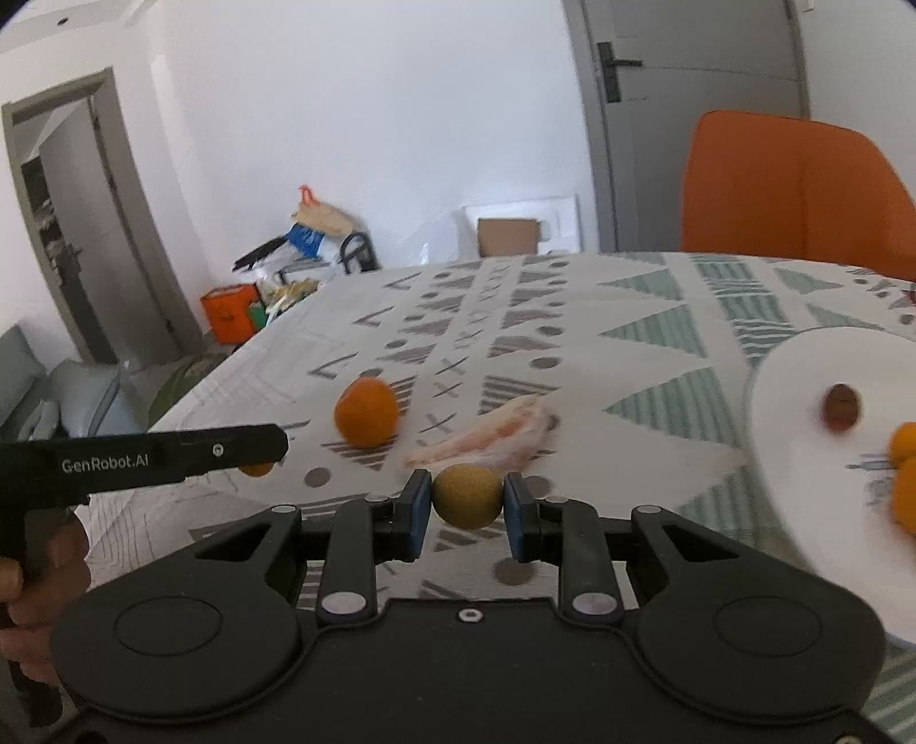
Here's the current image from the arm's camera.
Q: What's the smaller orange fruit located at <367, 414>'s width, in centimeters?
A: roughly 4.0 centimeters
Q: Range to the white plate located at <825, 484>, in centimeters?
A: roughly 15.0 centimeters
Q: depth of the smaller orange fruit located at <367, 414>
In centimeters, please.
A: roughly 24.1 centimeters
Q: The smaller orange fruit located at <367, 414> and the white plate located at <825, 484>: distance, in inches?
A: roughly 9.9 inches
